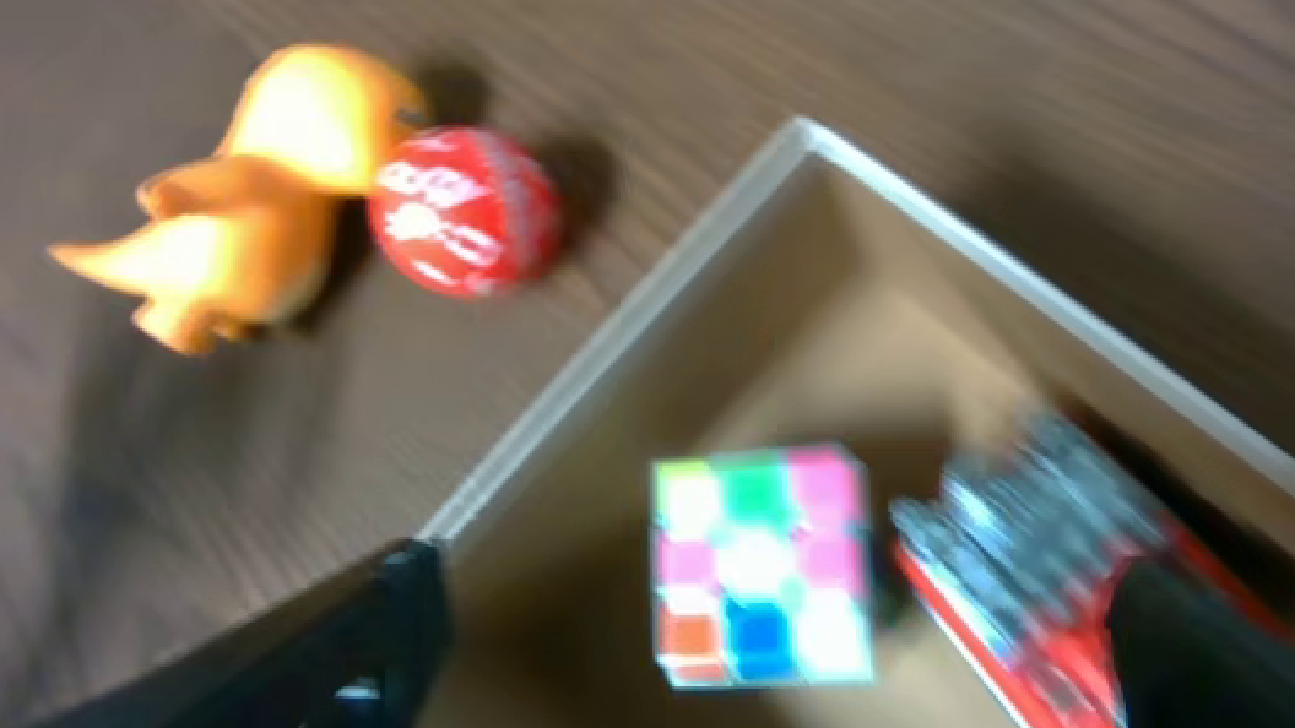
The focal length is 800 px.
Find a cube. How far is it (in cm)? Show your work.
Location: (759, 564)
Endpoints: (650, 571), (868, 564)
Size in the image = √((868 - 650)² + (571 - 564)²) = 218 px
Actual size ≈ 6.0 cm
Distance from the camera = focal length · actual size / size in the image = 800 · 6.0 / 218 = 22.0 cm
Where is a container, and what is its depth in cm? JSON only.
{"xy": [619, 361], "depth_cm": 20.5}
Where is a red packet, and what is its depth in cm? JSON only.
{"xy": [1073, 582], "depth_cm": 18.9}
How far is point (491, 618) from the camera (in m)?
0.238
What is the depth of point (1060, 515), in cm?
19.5
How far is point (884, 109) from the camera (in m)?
0.305
